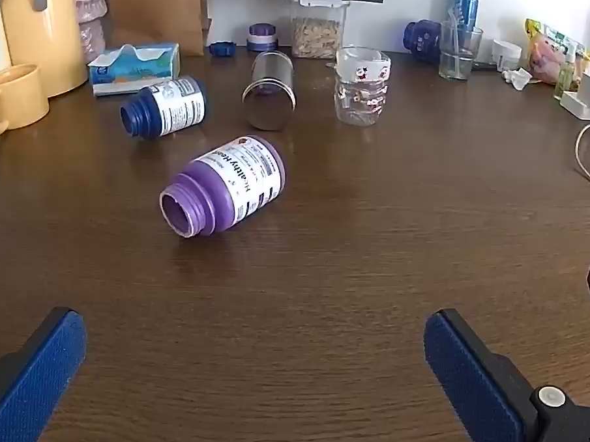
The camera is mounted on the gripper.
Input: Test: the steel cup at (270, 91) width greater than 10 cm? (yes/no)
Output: no
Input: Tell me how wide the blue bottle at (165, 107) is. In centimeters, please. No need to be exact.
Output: Approximately 6 cm.
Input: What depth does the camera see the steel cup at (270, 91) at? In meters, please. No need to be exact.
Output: Looks like 0.46 m.
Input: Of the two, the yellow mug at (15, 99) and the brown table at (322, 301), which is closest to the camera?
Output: The brown table is closer.
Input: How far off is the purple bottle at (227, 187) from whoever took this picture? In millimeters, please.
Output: Approximately 307 mm.
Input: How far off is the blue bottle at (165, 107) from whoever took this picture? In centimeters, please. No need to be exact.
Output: I'd estimate 44 cm.
